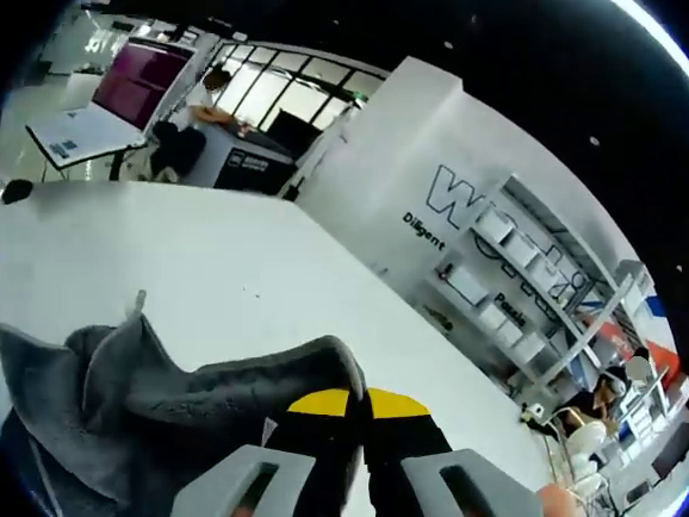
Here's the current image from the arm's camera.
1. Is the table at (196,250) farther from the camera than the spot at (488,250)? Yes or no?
no
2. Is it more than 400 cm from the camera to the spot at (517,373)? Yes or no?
no
